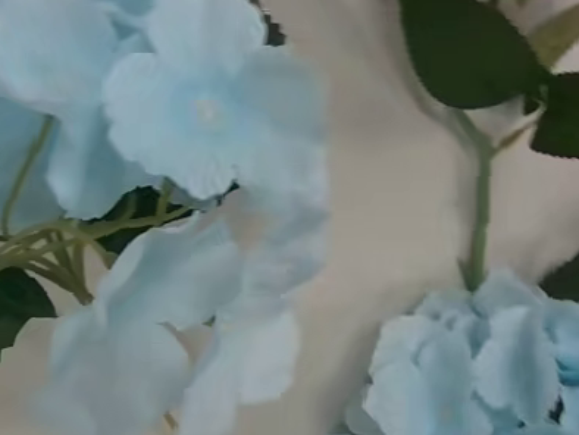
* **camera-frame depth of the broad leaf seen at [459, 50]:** 21.0 cm
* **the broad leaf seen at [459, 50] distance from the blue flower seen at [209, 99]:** 13.1 cm
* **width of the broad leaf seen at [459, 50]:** 5.8 cm
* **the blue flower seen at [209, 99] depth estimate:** 12.3 cm
